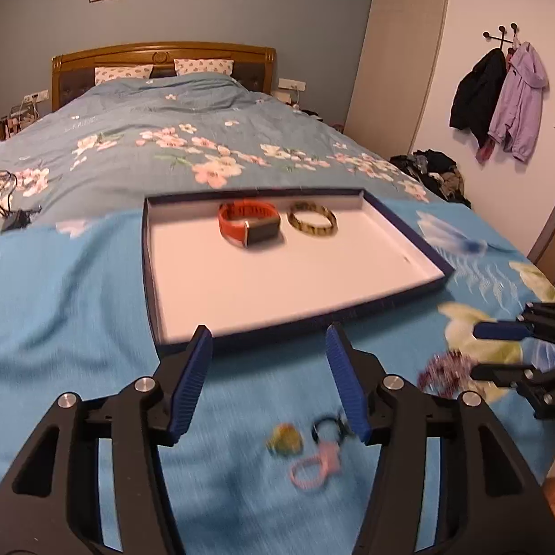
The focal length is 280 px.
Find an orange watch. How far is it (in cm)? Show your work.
Pixel: (248, 232)
Endpoints: (219, 227), (280, 217)
Span in the image = √((280 - 219)² + (227 - 217)²) = 62 px
Actual span ≈ 6.3 cm
Depth = focal length · actual span / span in the image = 280 · 6.3 / 62 = 28.5 cm
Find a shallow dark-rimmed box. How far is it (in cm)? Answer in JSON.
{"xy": [291, 285], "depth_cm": 24.7}
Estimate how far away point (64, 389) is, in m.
0.131
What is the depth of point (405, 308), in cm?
24.5
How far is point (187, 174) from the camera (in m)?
0.500
